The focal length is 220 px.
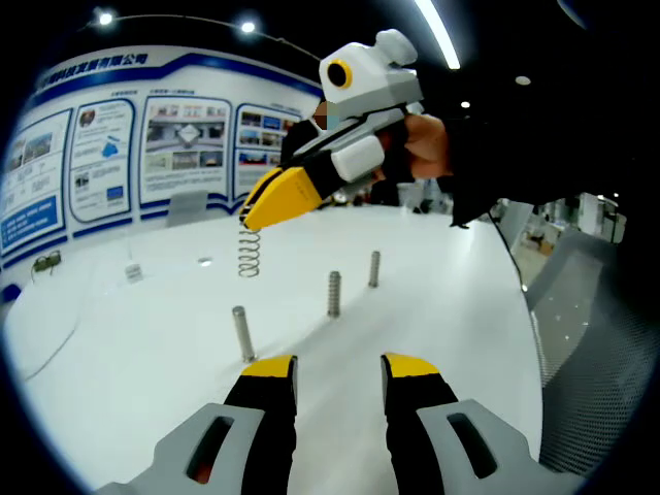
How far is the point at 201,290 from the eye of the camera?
11.84 inches

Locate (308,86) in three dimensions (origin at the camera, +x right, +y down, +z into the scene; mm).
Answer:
(-359, -2340, 2396)

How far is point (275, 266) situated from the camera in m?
0.416

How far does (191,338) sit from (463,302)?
378 millimetres

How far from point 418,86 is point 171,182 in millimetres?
2169

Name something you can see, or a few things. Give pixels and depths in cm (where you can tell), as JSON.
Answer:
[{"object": "bare pin", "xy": [241, 334], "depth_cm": 16.9}, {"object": "hanging spring", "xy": [248, 253]}]

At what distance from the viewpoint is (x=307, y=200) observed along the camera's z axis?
130 millimetres

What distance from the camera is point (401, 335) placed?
22.9 cm

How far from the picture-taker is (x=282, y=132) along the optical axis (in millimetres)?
2350

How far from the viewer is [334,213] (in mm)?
1143

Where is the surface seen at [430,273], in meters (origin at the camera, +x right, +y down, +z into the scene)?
(0.191, 0.041, 0.406)

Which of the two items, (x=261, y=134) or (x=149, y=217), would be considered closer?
(x=149, y=217)

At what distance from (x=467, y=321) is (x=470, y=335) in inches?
1.33

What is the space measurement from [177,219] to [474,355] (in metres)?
2.049

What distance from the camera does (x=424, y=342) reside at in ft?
0.703

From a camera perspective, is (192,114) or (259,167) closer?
(192,114)

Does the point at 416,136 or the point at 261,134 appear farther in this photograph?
the point at 261,134

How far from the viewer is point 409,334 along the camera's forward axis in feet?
0.753
